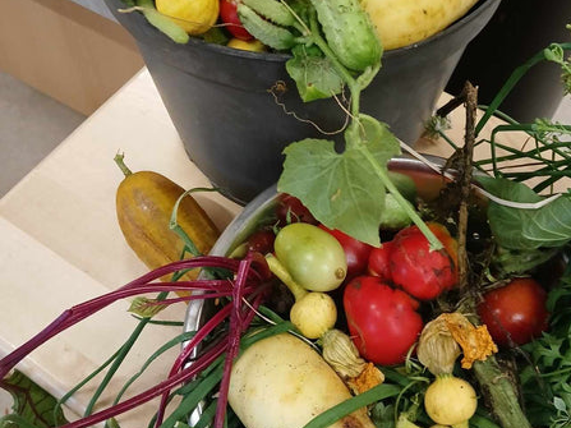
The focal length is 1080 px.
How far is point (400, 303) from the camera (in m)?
0.77
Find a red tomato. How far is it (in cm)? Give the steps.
Position in the image: (381, 320)
Opposite edges: (357, 277), (403, 360)
Apparent span = √((403 - 357)² + (360 - 277)²) = 95 px
Physical span ≈ 6.8 cm
Depth = focal length · physical span / apparent span = 1080 · 6.8 / 95 = 77.3 cm
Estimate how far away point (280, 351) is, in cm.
76.0
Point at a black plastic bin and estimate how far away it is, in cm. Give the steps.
Position in the image: (265, 96)
Opposite edges: (165, 104), (452, 69)
Apparent span = √((452 - 165)² + (104 - 69)²) = 289 px
Physical span ≈ 21.4 cm
Depth = focal length · physical span / apparent span = 1080 · 21.4 / 289 = 80.0 cm
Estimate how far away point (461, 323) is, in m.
0.75
